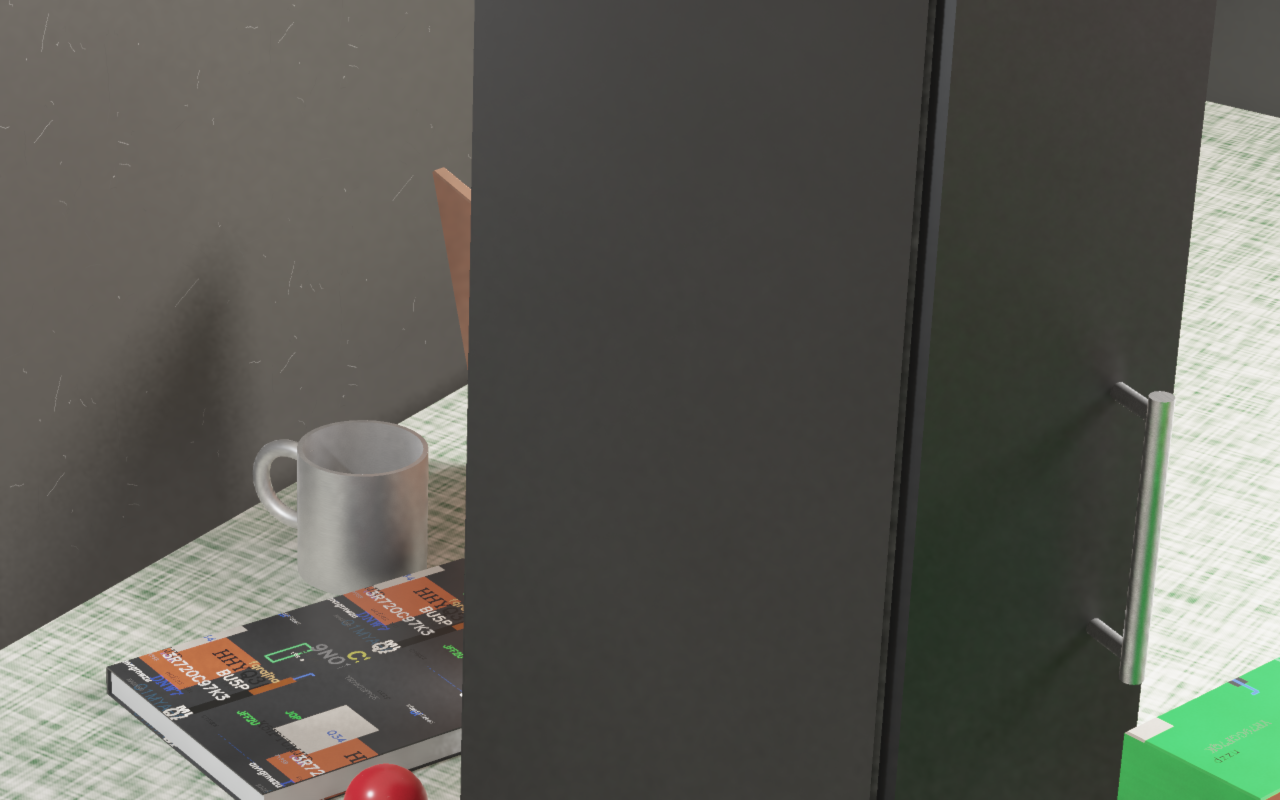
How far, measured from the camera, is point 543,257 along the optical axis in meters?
1.48

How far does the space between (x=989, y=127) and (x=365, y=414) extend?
1005 mm

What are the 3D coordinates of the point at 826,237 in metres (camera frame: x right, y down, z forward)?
(0.075, -0.065, 1.415)

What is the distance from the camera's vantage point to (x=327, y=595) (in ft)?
6.60

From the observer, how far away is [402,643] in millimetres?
1928

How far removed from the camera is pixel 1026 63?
1.38m

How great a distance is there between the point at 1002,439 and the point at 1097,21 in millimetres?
179

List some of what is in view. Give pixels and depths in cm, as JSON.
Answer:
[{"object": "book", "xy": [312, 690], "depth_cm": 187.8}]

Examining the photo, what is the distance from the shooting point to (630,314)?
4.816 ft

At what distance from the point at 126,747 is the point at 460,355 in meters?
0.62

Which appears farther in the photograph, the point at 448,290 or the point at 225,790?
the point at 448,290

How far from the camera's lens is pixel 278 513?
205.5 cm

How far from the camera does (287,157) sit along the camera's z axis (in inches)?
85.78

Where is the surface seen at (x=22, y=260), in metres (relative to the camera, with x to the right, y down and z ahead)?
(-0.348, -0.079, 1.988)

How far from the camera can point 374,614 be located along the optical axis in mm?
1958

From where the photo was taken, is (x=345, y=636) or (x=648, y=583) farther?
(x=345, y=636)

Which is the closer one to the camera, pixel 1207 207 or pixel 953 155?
pixel 953 155

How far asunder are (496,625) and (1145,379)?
1.008 feet
